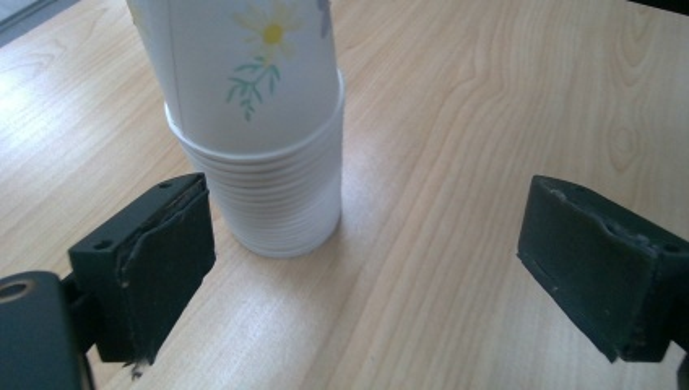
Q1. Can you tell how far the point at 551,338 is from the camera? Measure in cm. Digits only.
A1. 18.8

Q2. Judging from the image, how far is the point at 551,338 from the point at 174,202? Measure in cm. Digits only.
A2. 20.0

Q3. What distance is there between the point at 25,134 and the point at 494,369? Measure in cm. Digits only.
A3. 34.7

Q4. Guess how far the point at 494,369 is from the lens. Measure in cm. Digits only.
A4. 18.0

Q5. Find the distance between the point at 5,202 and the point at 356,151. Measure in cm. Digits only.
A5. 23.2

